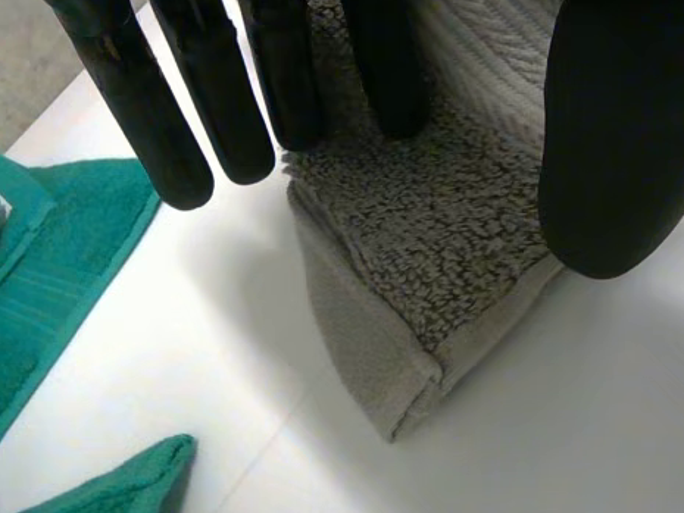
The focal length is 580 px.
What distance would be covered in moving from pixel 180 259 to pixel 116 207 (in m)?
0.071

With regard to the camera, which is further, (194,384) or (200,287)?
(200,287)

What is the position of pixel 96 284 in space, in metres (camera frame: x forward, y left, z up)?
(0.239, 0.100, -0.011)

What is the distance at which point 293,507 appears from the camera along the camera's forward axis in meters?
0.128

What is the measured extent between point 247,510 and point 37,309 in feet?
0.560

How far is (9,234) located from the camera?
1.044ft

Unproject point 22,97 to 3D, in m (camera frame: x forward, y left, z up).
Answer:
(0.557, 0.308, 0.154)

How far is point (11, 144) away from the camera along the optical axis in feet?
1.849

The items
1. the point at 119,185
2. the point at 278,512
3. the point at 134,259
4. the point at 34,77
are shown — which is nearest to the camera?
the point at 278,512

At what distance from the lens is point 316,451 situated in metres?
0.132

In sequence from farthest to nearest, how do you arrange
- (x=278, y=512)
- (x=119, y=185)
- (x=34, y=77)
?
(x=34, y=77)
(x=119, y=185)
(x=278, y=512)

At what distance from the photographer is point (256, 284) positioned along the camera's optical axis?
0.594 ft

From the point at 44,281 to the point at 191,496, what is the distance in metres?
0.168

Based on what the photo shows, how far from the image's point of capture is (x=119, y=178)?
0.282 meters

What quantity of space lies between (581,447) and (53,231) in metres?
0.272

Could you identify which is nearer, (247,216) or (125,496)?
(125,496)

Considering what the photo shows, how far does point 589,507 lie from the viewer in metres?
0.100

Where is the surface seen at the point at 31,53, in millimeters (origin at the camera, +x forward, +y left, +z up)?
(549, 296, 194)

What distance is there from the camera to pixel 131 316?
211 millimetres

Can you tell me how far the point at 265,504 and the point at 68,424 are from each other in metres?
0.097

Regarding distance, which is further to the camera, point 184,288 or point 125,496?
point 184,288

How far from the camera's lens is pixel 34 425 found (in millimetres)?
207
